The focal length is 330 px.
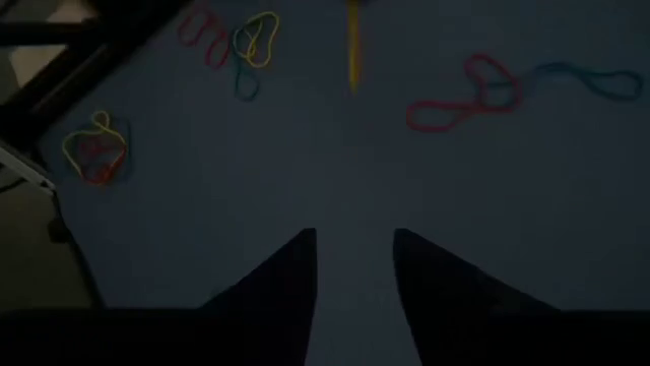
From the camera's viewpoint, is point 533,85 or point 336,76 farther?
point 336,76

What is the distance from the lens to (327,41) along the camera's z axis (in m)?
0.403

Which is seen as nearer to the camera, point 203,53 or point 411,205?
point 411,205

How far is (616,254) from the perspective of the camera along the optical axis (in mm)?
286

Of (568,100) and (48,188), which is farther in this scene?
(48,188)

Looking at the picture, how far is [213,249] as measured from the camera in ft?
1.290

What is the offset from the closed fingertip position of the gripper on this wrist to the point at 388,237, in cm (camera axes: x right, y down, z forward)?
(5.2, 3.5, 23.2)

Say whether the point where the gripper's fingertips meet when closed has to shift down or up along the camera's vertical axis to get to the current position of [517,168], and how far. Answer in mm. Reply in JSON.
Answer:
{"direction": "up", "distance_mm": 35}

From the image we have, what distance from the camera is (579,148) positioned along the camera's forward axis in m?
0.309

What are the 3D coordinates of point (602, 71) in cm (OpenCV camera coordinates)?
(26.6, -11.0, 31.6)

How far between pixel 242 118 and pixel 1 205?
41.8 cm

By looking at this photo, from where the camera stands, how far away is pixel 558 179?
0.309m

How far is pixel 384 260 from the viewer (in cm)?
33.8

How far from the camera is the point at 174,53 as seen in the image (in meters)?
0.463

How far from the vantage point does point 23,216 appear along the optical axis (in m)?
0.488

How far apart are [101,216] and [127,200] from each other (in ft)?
0.154

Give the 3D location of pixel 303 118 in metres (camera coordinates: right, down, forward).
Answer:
(-0.029, -0.080, 0.393)

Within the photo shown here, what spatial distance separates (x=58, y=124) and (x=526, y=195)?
637 mm

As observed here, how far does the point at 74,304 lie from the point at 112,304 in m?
0.062

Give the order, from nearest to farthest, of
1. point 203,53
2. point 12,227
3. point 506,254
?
1. point 506,254
2. point 203,53
3. point 12,227

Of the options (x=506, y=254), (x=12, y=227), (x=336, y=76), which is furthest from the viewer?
(x=12, y=227)

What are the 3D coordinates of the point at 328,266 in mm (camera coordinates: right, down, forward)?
(1, 87, 352)

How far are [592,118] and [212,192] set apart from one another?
16.22 inches

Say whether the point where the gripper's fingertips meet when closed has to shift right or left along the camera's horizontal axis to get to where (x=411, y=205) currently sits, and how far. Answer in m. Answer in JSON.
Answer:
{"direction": "right", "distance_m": 0.076}

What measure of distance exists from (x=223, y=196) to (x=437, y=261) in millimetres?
357

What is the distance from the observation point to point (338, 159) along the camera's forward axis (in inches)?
14.65

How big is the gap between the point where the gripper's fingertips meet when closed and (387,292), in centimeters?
24.4
